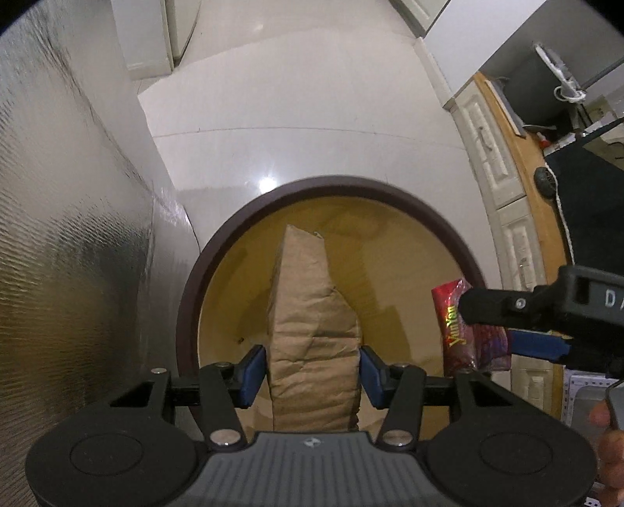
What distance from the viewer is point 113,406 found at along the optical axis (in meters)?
0.067

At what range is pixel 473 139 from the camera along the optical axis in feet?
2.837

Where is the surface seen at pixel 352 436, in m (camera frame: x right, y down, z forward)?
(0.010, 0.036, 0.062)

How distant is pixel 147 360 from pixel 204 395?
300 millimetres

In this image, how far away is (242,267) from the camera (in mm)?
251

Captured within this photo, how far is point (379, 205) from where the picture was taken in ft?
0.762

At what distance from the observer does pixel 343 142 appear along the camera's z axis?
812 mm

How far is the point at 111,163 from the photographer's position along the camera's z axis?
0.211 m

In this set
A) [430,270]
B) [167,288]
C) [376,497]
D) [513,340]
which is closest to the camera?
[376,497]

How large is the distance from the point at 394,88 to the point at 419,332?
1.037m

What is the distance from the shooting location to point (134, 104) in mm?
274

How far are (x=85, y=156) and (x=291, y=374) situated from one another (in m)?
0.229

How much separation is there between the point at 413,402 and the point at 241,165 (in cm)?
78.2

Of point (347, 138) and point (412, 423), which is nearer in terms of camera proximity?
point (412, 423)

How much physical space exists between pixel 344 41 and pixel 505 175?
2.819 ft

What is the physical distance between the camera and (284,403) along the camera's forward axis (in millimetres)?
121

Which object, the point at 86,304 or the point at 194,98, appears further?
the point at 194,98

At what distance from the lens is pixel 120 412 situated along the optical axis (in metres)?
0.062

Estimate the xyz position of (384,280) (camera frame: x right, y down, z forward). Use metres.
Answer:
(0.087, -0.006, 0.340)

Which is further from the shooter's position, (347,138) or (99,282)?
(347,138)

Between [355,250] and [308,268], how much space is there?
19.5 cm

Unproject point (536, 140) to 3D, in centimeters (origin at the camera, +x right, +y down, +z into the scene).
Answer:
(79.1, -50.5, 69.4)

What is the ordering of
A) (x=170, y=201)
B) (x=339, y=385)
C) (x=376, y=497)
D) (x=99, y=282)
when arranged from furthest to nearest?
(x=170, y=201)
(x=99, y=282)
(x=339, y=385)
(x=376, y=497)
